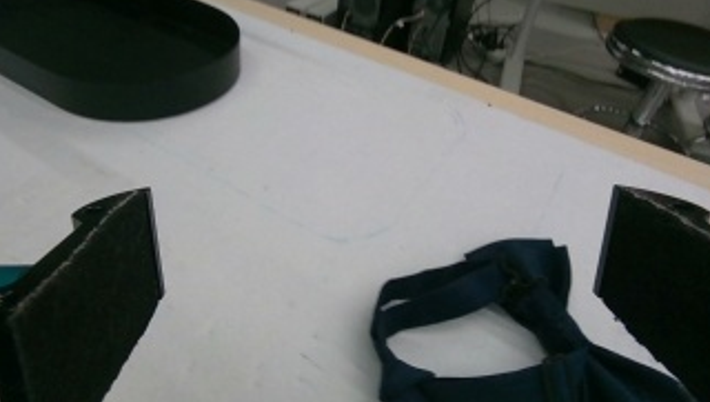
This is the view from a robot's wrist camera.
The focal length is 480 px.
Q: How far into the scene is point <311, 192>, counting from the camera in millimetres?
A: Approx. 291 mm.
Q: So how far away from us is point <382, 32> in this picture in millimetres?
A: Approx. 1648 mm.
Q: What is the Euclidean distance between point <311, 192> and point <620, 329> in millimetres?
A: Approx. 176 mm.
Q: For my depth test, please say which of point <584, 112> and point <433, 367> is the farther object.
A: Point <584, 112>.
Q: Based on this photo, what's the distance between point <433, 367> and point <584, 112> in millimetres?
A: Approx. 1780 mm.
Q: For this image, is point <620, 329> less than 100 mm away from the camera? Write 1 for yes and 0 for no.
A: 0
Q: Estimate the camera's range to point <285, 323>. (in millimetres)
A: Approx. 222 mm.
